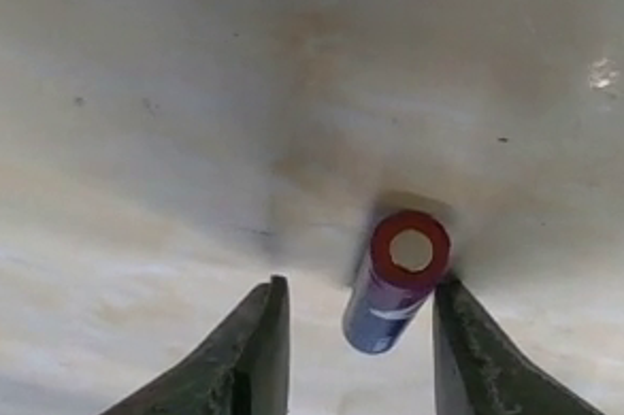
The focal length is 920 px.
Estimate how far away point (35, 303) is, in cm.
21.0
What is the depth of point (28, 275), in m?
0.19
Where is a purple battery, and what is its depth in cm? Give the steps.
Position in the image: (407, 247)
Opposite edges: (358, 271), (431, 295)
Size in the image = sqrt((431 - 358)^2 + (295 - 271)^2) = 77 px
Real size ≈ 1.1 cm
Depth = focal length * real size / size in the image = 920 * 1.1 / 77 = 13.1 cm
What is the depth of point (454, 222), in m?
0.12
